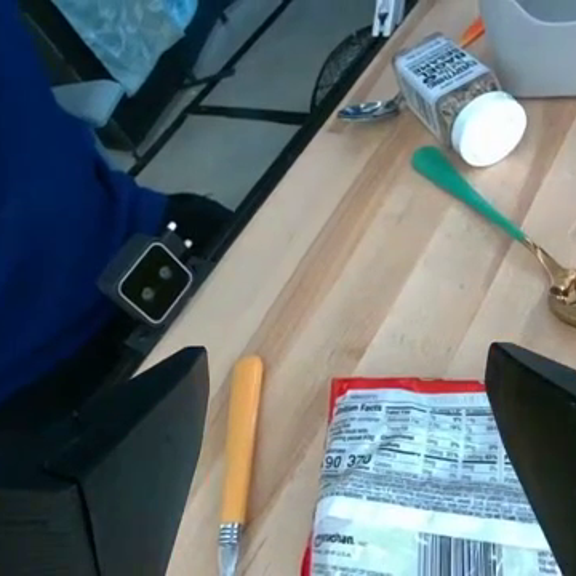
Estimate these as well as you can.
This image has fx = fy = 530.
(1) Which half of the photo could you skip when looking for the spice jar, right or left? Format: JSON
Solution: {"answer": "left"}
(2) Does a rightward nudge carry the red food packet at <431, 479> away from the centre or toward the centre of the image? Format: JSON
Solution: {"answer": "away from the centre"}
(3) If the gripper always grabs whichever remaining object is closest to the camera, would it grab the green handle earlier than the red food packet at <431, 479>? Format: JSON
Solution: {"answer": "no"}
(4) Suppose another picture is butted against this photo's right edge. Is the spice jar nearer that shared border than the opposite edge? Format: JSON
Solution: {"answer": "yes"}
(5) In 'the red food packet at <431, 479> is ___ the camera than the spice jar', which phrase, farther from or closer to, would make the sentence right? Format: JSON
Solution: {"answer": "closer to"}
